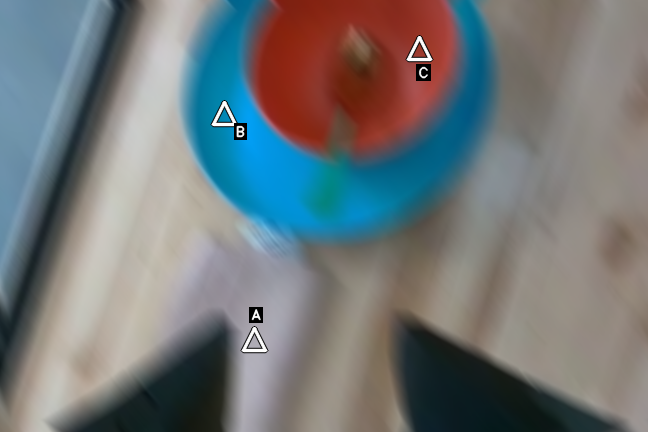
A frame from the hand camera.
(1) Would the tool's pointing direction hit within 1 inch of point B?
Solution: nope
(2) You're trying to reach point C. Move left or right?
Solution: right
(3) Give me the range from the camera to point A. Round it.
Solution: 16 inches
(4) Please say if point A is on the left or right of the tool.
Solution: left
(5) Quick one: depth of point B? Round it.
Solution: 17 inches
